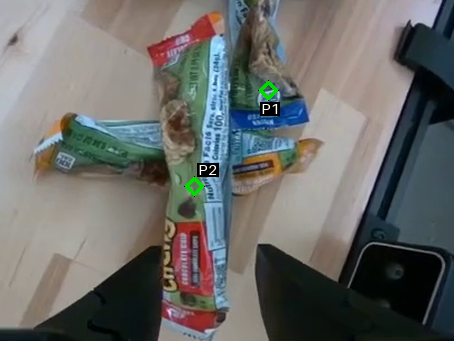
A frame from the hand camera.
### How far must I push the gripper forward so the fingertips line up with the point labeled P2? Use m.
0.035

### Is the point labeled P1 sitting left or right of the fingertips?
right

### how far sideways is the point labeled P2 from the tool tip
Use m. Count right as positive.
-0.005

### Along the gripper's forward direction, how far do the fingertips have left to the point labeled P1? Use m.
0.079

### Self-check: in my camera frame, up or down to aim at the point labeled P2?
up

